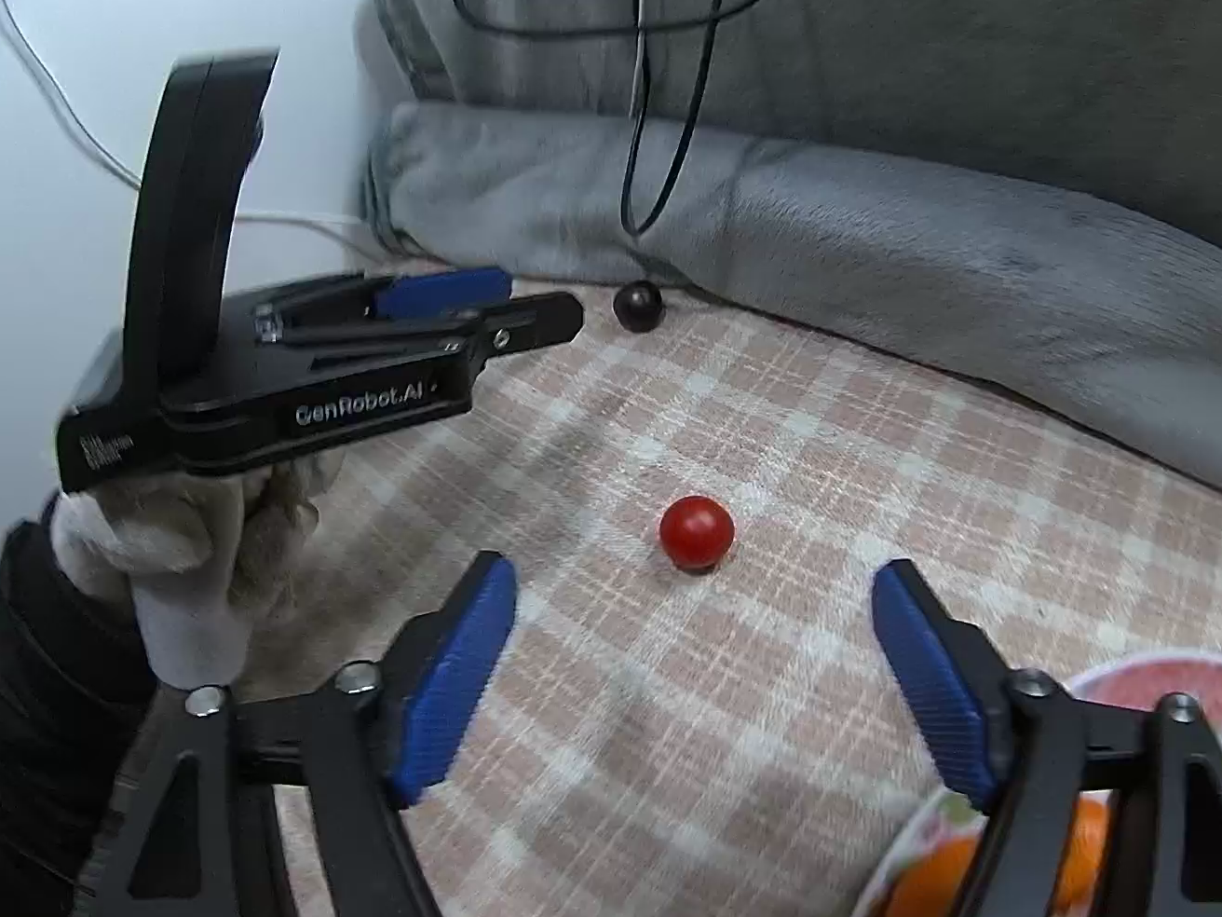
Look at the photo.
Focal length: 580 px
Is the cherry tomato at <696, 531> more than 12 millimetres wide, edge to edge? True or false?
true
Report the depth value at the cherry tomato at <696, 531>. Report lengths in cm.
The depth is 18.8 centimetres.
